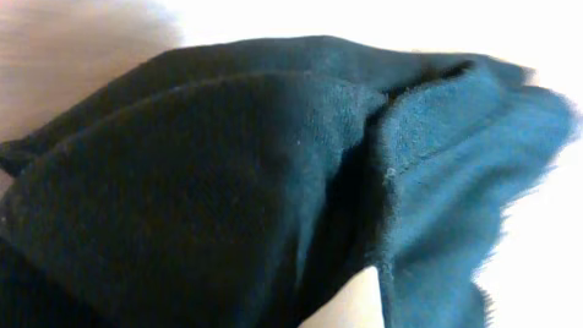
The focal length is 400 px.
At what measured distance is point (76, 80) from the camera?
126 millimetres

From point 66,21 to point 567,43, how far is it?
200 millimetres

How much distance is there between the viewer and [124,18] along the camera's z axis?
0.407 ft

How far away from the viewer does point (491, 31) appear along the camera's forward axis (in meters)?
0.17

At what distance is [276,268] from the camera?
88mm

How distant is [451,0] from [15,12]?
15.3 cm

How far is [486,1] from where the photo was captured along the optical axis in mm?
160

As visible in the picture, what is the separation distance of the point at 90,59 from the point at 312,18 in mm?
78

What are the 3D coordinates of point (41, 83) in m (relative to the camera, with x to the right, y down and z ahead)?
(-0.082, -0.026, 0.123)

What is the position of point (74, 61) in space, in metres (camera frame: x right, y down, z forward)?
(-0.071, -0.033, 0.124)

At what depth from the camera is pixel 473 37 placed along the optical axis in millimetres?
163

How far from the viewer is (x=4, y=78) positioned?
4.70 inches

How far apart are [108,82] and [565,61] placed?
0.626 ft

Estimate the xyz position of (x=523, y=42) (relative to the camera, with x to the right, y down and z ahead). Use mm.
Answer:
(97, -51, 171)

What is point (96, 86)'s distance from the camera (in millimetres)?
128

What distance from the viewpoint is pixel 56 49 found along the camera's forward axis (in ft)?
0.40
